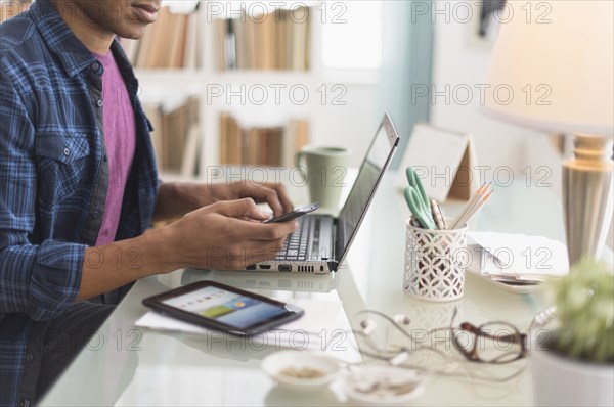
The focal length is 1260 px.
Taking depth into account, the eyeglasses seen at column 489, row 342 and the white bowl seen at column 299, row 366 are 26 cm apart.
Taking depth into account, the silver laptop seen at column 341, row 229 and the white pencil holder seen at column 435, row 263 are 33 cm apart.
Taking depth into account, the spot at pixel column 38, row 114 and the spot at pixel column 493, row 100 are 67 cm apart.
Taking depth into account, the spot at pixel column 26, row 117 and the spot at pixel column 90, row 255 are 23 cm apart.
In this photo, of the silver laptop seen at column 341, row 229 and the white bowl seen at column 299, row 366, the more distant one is the silver laptop.
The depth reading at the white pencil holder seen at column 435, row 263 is 166 cm.
